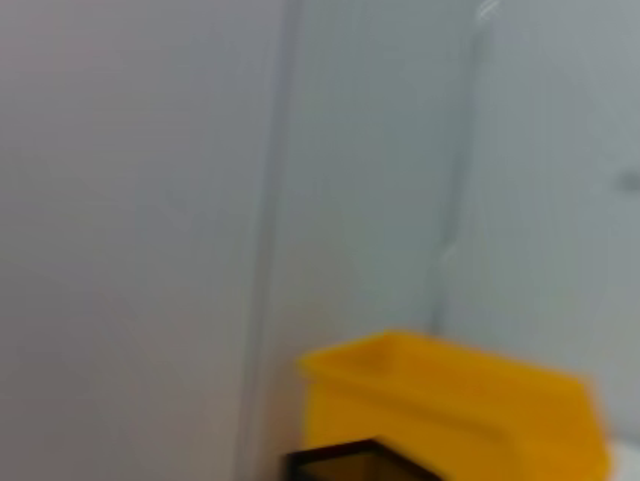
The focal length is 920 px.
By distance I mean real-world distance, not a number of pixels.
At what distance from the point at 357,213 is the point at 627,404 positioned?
376 millimetres

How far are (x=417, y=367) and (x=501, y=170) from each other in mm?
316

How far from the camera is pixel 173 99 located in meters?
0.598

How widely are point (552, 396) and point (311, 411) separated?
0.192 meters

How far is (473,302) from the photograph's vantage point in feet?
3.467

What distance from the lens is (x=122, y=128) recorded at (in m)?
0.568

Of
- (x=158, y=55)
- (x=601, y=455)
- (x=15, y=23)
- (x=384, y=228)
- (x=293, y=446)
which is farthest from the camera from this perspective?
(x=384, y=228)

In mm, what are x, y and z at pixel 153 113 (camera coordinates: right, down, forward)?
(-103, -79, 586)

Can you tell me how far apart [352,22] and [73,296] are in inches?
13.38

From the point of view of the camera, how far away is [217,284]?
26.42 inches

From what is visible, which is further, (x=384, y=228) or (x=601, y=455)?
(x=384, y=228)

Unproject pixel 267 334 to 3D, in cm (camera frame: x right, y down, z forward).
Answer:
(-4.2, 7.5, 73.9)

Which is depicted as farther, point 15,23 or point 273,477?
point 273,477

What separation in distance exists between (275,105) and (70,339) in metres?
0.230

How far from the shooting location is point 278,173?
70.7 cm

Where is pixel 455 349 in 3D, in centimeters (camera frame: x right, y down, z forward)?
(11.5, 9.3, 77.7)

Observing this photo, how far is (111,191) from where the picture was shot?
0.572 m

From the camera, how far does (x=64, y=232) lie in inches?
21.64

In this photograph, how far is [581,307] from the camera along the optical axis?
98.5 cm

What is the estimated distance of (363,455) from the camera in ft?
1.915

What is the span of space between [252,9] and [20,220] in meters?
0.226

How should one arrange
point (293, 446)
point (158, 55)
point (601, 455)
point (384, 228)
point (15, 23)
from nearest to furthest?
point (15, 23), point (158, 55), point (601, 455), point (293, 446), point (384, 228)
